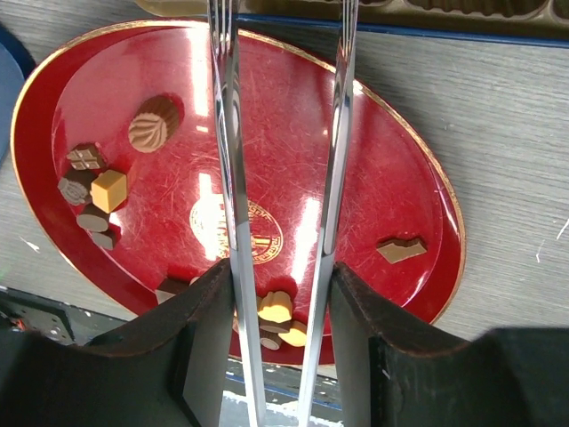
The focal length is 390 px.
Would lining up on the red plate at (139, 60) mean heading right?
No.
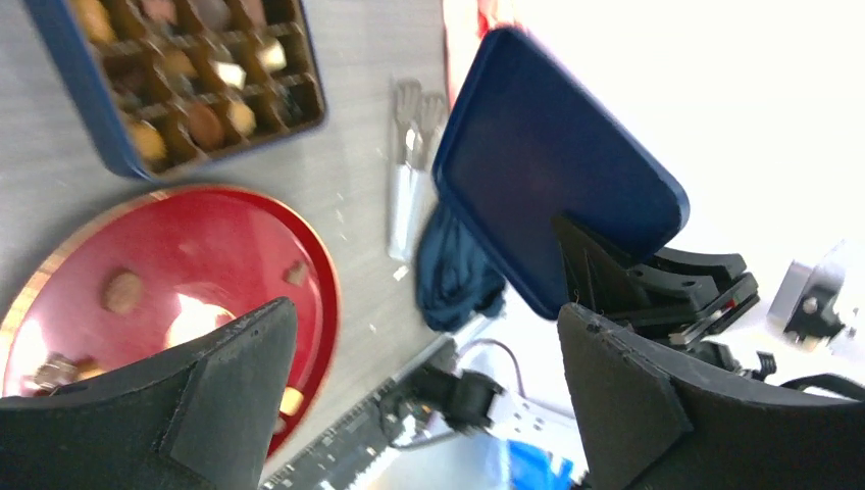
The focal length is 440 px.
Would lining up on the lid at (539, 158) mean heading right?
Yes.
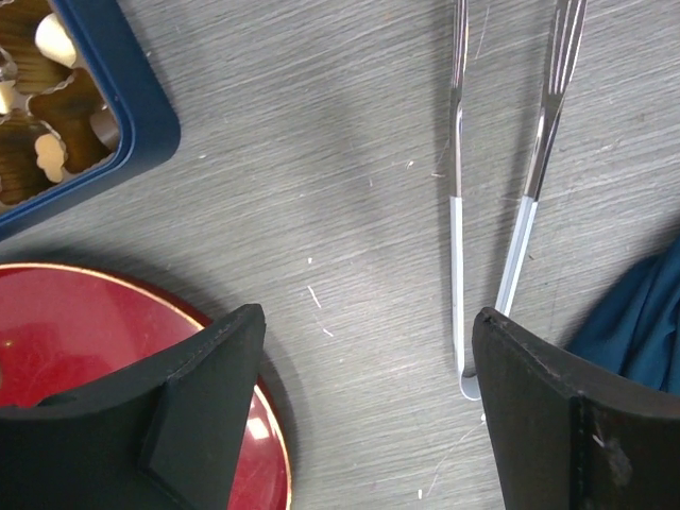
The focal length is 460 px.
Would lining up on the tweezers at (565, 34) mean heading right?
Yes.
